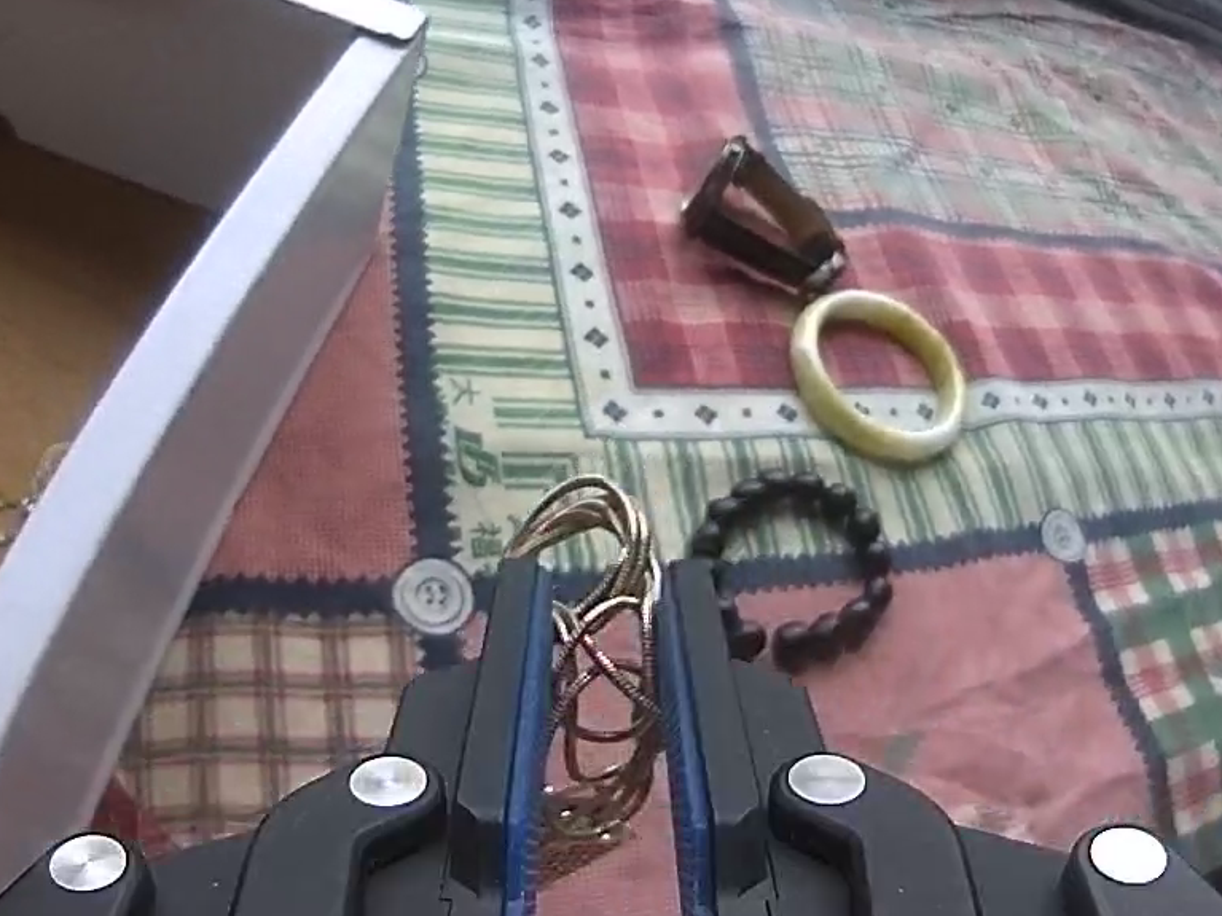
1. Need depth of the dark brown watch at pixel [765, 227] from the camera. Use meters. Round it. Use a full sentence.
Measured from the camera, the dark brown watch at pixel [765, 227] is 0.38m away.
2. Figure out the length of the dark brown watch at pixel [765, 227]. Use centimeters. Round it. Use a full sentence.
End to end, the dark brown watch at pixel [765, 227] spans about 7cm.
